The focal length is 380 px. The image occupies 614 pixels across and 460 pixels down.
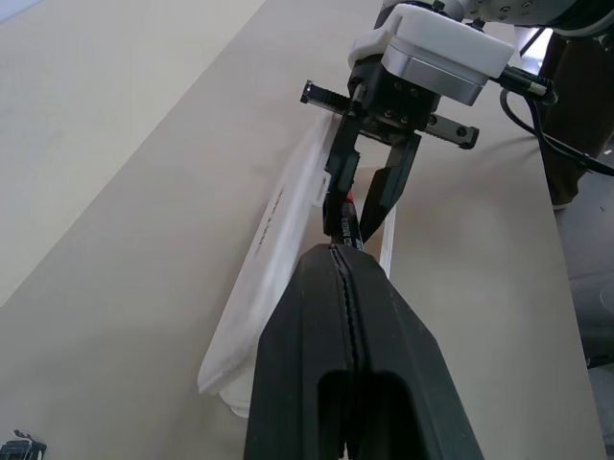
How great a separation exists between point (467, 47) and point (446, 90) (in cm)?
1.9

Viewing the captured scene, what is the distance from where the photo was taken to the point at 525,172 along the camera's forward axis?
0.383 metres

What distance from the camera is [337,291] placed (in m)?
0.071

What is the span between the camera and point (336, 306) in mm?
68

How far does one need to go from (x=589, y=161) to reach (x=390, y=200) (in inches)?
12.16

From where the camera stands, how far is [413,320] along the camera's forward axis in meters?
0.069

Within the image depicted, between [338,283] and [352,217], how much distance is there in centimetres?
16.7

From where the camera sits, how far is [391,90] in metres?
0.204

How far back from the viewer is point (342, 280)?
0.074m

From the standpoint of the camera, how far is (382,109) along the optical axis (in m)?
0.210

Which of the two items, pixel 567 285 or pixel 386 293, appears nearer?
pixel 386 293

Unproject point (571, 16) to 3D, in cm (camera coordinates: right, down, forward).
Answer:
(18.3, -14.7, 25.6)

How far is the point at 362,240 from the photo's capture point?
0.233 m

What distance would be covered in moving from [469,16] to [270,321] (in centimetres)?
28.3

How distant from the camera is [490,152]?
40.3 centimetres

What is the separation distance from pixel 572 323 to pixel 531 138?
235mm

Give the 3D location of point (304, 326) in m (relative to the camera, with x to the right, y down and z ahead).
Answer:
(0.000, 0.016, 0.064)

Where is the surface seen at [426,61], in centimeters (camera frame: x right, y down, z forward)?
(5.2, -7.3, 16.1)

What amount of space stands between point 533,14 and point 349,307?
0.296 meters
